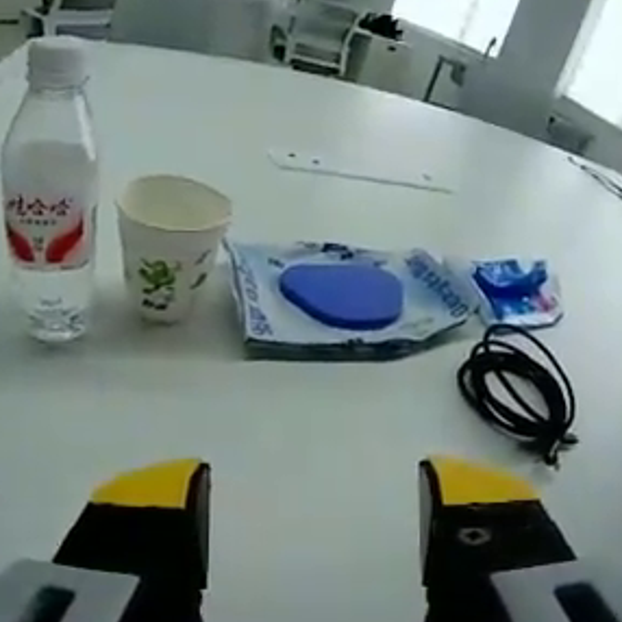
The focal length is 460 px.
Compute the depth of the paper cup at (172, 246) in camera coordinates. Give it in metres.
Somewhere near 0.255 metres.
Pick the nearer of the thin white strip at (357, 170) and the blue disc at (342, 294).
Should be the blue disc.
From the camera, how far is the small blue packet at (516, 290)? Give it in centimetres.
Looks like 44.6 centimetres.
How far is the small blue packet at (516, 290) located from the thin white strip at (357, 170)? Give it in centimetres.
28.3 centimetres or so.
